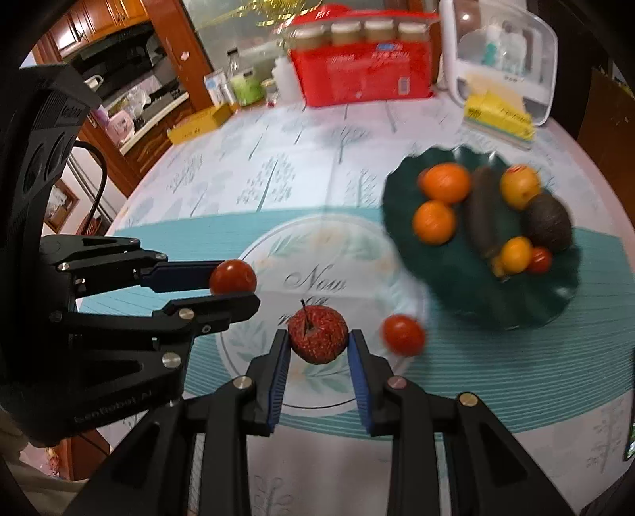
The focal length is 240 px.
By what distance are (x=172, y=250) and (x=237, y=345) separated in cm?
19.0

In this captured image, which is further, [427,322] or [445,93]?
[445,93]

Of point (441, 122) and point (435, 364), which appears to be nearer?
point (435, 364)

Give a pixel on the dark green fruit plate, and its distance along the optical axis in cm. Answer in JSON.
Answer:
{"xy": [444, 274], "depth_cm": 18.9}

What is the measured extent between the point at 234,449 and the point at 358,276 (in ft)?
0.613

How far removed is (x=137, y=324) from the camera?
0.229 ft

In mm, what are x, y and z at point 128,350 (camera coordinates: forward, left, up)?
(66, 70, -29)

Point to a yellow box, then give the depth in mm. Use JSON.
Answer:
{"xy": [198, 121], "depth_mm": 501}

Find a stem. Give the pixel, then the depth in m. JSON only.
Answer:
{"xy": [308, 322], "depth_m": 0.108}

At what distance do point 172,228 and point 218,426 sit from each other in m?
0.359

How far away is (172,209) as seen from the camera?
0.359 m

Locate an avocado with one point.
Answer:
(549,224)

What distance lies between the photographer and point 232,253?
0.269m

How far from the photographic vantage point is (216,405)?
61 mm

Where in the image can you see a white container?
[500,52]

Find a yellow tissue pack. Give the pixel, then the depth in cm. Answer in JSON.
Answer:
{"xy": [498, 115], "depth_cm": 25.4}

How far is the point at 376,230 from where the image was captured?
24.1 cm

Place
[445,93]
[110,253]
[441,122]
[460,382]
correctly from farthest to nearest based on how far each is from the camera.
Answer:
[445,93] → [441,122] → [460,382] → [110,253]

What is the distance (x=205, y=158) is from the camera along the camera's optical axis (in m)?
0.429

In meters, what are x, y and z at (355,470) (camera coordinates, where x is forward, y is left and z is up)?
(0.136, -0.027, -0.148)

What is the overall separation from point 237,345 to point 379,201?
0.214 m

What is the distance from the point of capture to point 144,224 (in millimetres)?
365

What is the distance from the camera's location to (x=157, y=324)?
0.247ft
